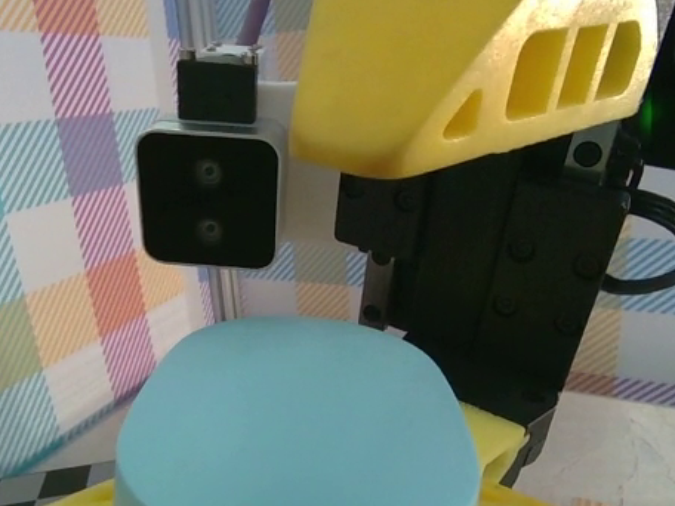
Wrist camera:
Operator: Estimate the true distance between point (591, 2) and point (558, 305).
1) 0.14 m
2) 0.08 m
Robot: 2
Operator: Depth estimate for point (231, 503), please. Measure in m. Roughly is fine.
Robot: 0.05 m.
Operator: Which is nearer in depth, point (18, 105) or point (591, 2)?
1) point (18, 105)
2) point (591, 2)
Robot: 2
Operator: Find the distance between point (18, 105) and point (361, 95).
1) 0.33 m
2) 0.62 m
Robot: 2
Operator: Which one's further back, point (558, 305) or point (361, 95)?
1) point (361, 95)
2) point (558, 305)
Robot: 2
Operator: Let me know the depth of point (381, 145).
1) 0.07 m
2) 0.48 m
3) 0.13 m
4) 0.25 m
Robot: 1
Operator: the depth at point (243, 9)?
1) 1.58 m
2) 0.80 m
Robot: 2
